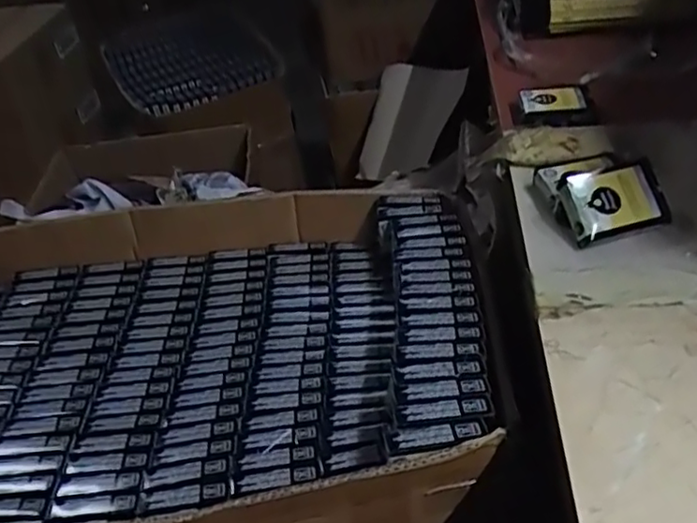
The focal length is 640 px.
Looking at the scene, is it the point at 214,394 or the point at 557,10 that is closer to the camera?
the point at 214,394

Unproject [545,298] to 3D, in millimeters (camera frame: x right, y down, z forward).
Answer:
(146, 27, 475)

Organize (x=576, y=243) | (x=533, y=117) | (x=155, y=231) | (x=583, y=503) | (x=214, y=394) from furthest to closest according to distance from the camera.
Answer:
(x=155, y=231) > (x=533, y=117) > (x=214, y=394) > (x=576, y=243) > (x=583, y=503)

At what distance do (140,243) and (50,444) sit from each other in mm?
262

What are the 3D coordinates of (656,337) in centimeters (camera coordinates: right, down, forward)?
(20.8, 5.2, 43.3)

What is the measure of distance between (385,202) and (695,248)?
0.325 meters

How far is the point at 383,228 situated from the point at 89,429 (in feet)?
1.160

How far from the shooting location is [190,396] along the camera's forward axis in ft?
1.944

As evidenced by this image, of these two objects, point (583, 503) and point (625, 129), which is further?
point (625, 129)

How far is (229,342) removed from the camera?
65.4 cm

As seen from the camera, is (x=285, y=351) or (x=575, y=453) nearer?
(x=575, y=453)

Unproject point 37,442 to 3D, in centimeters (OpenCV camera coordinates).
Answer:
(-27.4, 16.0, 56.5)

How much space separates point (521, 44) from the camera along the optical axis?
0.795 metres

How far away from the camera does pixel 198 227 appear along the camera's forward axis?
0.745 metres

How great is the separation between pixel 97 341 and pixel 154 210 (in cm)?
15.9

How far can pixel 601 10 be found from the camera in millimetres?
790

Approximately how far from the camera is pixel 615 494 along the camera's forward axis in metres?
0.355

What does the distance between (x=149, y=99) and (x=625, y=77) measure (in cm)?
120.8

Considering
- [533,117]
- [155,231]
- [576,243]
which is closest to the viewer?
[576,243]

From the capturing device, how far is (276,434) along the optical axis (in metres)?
0.546

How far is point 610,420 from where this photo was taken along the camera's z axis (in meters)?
0.390

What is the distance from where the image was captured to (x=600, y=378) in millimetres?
415

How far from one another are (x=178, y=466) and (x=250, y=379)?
0.343 ft
